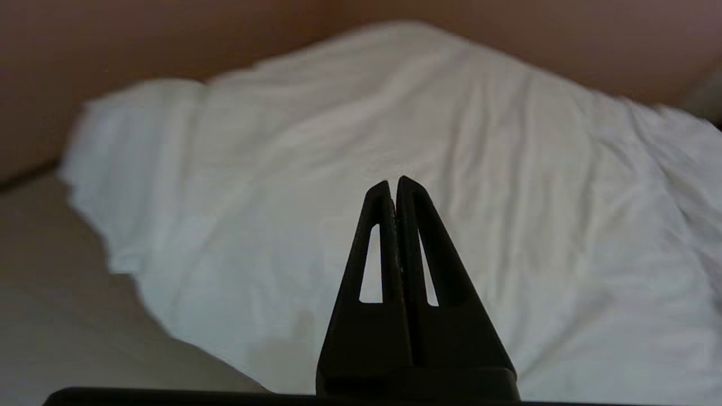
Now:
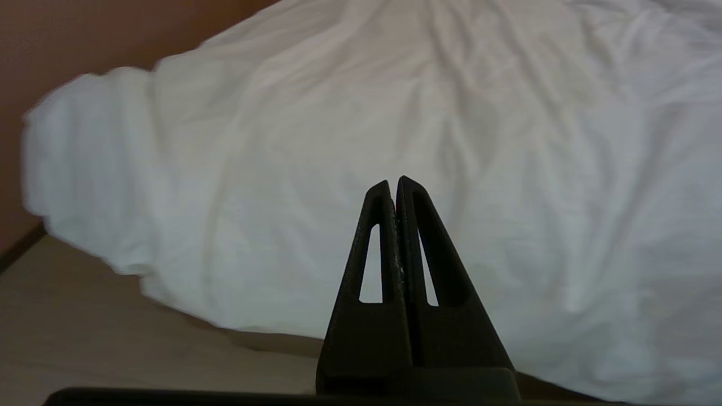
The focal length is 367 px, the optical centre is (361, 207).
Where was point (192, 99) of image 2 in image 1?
[223, 140]
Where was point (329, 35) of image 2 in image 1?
[365, 103]
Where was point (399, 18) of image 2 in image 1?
[435, 102]
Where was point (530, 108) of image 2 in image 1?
[487, 255]
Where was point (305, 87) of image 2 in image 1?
[318, 161]
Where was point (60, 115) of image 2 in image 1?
[114, 120]
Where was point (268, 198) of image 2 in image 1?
[249, 253]
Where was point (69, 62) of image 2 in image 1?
[142, 16]
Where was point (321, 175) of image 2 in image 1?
[297, 251]
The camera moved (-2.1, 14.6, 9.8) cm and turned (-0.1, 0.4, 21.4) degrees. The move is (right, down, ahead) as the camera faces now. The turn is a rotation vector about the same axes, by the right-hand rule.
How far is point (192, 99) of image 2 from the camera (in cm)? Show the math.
Match in image 1: (223, 140)
Lens distortion: small
With the camera's turn undone = (223, 140) rotated by (0.1, -0.4, -21.4) degrees = (205, 195)
Disparity in y = 195 - 99 = 96 px
Pixels from centre = 195 - 207 = -12 px
Depth = (focal length · move down - pixels from centre · move ahead) / disparity = (367 · 14.6 - (-12) · 9.8) / 96 = (5358.2 - (-117.6)) / 96 = 5475.8 / 96 = 57.0 cm
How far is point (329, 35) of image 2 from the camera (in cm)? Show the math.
Match in image 1: (365, 103)
Lens distortion: small
With the camera's turn undone = (365, 103) rotated by (0.1, -0.4, -21.4) degrees = (324, 108)
Disparity in y = 108 - 35 = 73 px
Pixels from centre = 108 - 207 = -99 px
Depth = (focal length · move down - pixels from centre · move ahead) / disparity = (367 · 14.6 - (-99) · 9.8) / 73 = (5358.2 - (-970.2)) / 73 = 6328.4 / 73 = 86.7 cm
